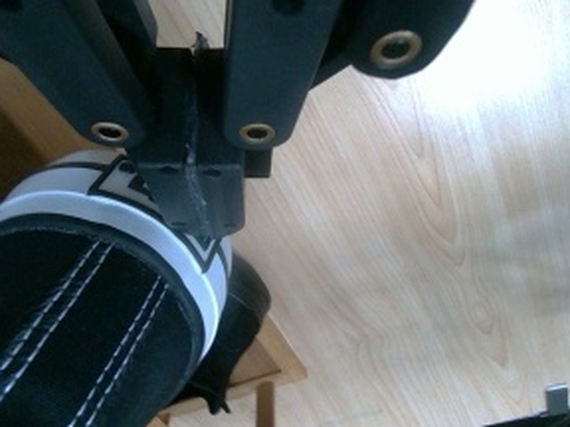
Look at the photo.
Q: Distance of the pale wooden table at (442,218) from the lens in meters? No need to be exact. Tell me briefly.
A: 0.37 metres.
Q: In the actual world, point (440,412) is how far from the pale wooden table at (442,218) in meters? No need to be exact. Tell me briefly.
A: 0.27 metres
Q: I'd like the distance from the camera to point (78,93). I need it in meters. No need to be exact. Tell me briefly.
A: Point (78,93) sits about 0.06 metres away.
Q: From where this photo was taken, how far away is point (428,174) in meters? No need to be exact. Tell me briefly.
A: 0.35 metres from the camera.
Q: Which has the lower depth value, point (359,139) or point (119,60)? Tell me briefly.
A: That would be point (119,60).
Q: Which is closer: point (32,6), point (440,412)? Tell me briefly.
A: Closer: point (32,6)
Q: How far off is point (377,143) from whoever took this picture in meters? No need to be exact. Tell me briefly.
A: 0.33 metres from the camera.
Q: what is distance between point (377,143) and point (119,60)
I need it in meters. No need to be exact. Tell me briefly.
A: I'd say 0.29 metres.
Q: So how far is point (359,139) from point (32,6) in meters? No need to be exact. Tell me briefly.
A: approx 0.30 metres
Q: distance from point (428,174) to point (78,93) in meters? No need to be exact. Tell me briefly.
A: roughly 0.32 metres
